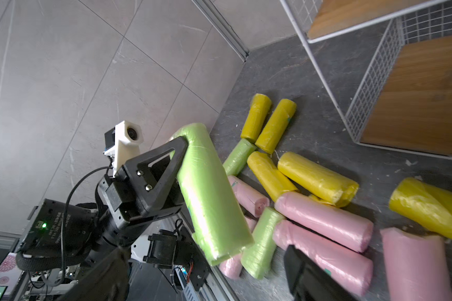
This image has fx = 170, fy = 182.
Of the pink roll at pixel (346, 228) or the yellow roll at pixel (271, 133), which would a left-moving sweep hit last? -> The yellow roll
If you traced a finger across the picture starting from its left side, would it hit the pink roll at pixel (346, 228) after the lime green crinkly plastic roll at pixel (223, 236)? -> Yes
Relative to the yellow roll at pixel (271, 133), does the lime green crinkly plastic roll at pixel (223, 236) belong to the foreground or the background of the shot? -> The foreground
If the camera may only move in a straight line, which of the pink roll at pixel (346, 228) or the yellow roll at pixel (271, 133) is the shorter trip to bump? -> The pink roll
If the camera may only move in a straight line, which of the pink roll at pixel (346, 228) or the lime green crinkly plastic roll at pixel (223, 236) is the longer trip to bump? -> The pink roll
